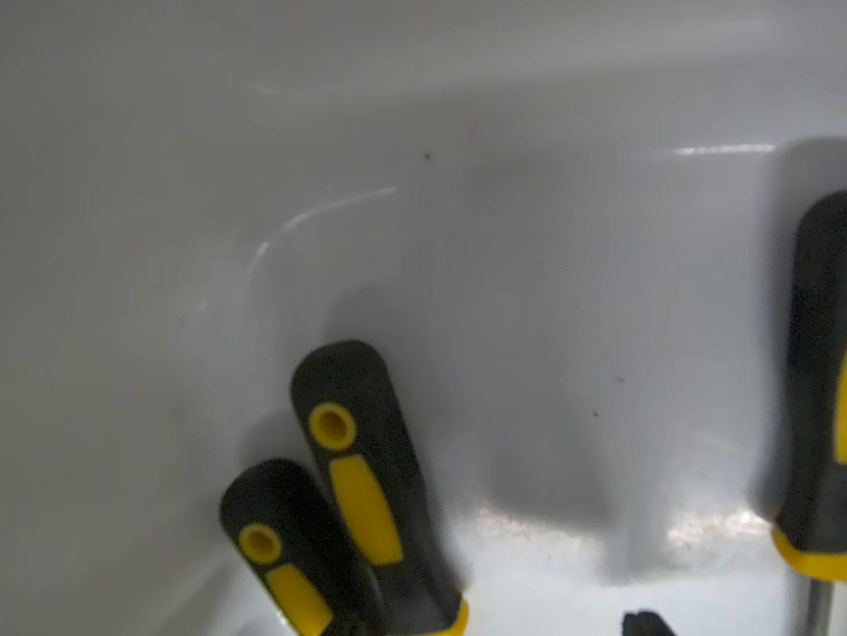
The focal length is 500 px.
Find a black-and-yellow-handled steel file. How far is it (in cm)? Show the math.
Pixel: (345, 402)
Edge pixels: (342, 516), (424, 485)
Size in pixels = √((424 − 342)² + (516 − 485)²) = 88 px
Physical size ≈ 1.5 cm
Distance from the camera = focal length × physical size ÷ size in pixels = 500 × 1.5 ÷ 88 = 8.5 cm
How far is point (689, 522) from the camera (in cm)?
9.6
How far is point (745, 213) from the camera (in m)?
0.074
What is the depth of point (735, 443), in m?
0.090
